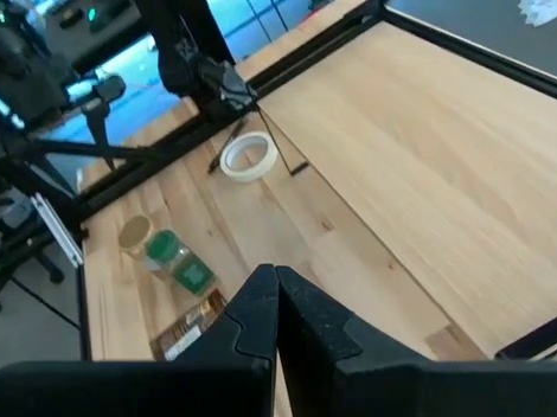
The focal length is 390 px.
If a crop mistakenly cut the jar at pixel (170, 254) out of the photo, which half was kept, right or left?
Right

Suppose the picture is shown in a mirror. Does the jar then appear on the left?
No

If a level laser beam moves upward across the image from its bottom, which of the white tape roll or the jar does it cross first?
The jar

